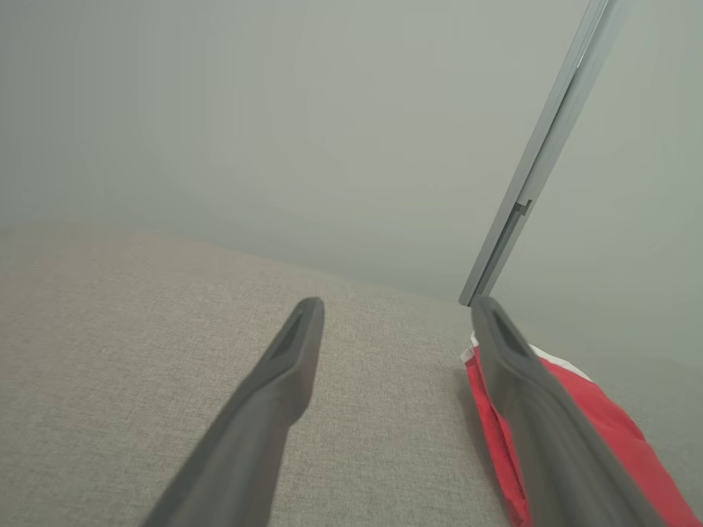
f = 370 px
The garment at (617,431) lies at roughly 25.5 cm from the camera.
The estimated depth of the spot at (189,205) from the camera is 74.5 cm.
From where the picture was taken, the spot at (611,182) is about 71.8 cm away.
